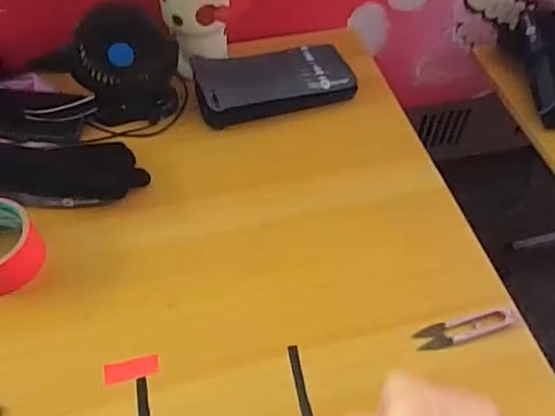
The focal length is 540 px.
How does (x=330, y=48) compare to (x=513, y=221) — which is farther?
(x=513, y=221)

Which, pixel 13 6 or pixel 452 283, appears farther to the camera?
pixel 13 6

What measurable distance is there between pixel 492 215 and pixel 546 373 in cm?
81.1

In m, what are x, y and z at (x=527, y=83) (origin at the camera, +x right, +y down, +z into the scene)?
(0.359, -0.178, 0.767)

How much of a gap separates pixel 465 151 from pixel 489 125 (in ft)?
0.27

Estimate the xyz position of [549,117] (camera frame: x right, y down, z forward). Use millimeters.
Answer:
(373, -124, 735)

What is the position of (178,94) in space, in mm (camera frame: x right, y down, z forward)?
(-130, -150, 709)

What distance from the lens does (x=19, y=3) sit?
2.310ft

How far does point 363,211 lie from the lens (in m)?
0.68

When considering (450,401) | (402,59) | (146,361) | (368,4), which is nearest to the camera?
(450,401)

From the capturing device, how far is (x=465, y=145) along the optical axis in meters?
1.26

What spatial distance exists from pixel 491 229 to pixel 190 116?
0.86 meters

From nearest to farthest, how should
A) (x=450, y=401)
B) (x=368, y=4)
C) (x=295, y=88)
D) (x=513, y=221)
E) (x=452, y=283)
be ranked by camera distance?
1. (x=450, y=401)
2. (x=452, y=283)
3. (x=295, y=88)
4. (x=368, y=4)
5. (x=513, y=221)

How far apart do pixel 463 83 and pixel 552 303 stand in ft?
1.74

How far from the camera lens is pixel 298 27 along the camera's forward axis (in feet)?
2.54

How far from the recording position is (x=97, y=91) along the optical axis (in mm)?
677

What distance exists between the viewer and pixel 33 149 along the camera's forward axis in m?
0.63

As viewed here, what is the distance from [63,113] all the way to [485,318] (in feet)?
1.78

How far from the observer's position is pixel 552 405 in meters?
0.50

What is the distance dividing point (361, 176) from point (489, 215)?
0.71m

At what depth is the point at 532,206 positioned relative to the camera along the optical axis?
3.960ft

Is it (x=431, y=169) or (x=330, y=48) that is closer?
(x=431, y=169)

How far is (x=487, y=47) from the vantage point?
892 mm
